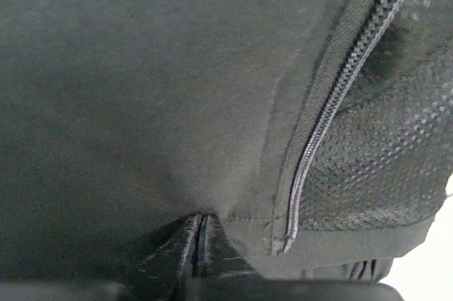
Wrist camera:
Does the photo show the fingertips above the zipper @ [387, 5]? No
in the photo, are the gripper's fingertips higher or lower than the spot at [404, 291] Higher
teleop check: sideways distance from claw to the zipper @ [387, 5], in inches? 2.4 in right
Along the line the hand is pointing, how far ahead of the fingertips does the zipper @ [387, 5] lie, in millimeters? Around 35 mm
